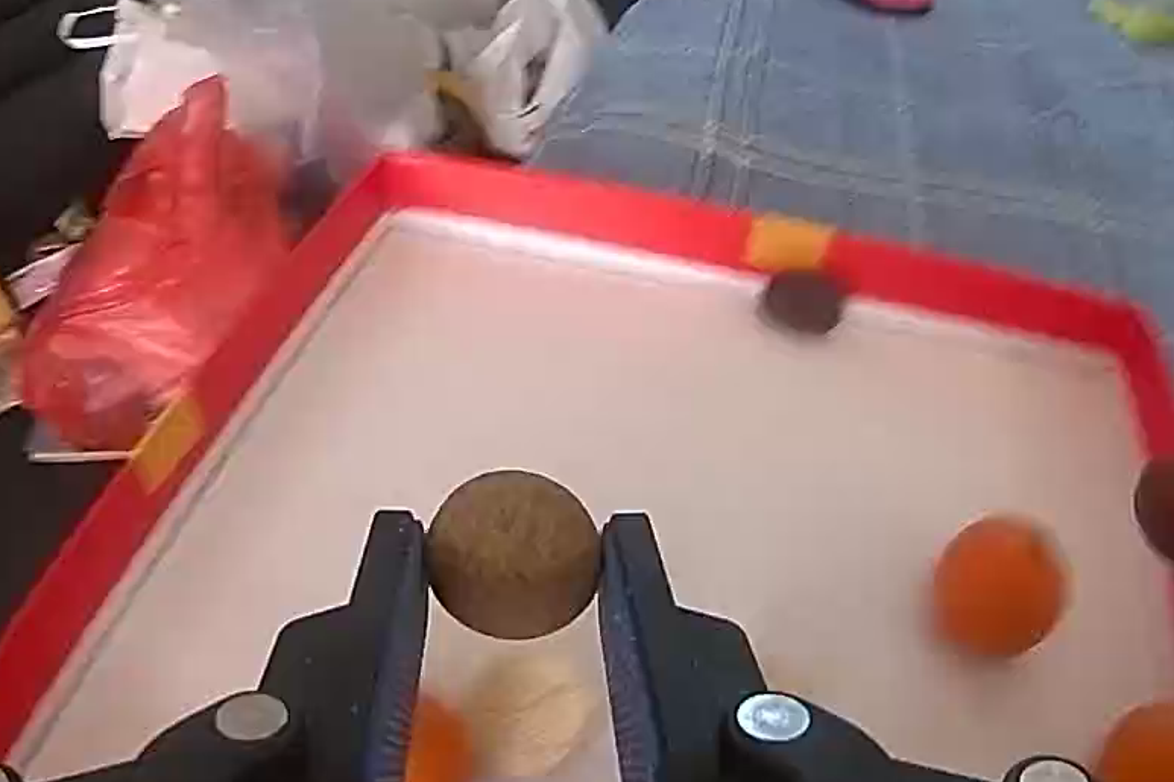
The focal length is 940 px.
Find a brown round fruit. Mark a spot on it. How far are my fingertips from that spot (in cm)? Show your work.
Where the fingertips would meet: at (509, 542), depth: about 13.1 cm
Brown round fruit: at (508, 541), depth: about 11.3 cm
Ahead = object depth - fingertip depth = 11.3 - 13.1 = -1.8 cm
Right of the fingertips: about 0.0 cm
Down from the fingertips: about -0.5 cm
Distance = sqrt(ahead^2 + right^2 + down^2) = sqrt((-1.8)^2 + 0.0^2 + (-0.5)^2) = 1.9 cm
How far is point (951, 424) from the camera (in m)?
0.25
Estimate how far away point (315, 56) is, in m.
0.70
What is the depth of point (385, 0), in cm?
79.1
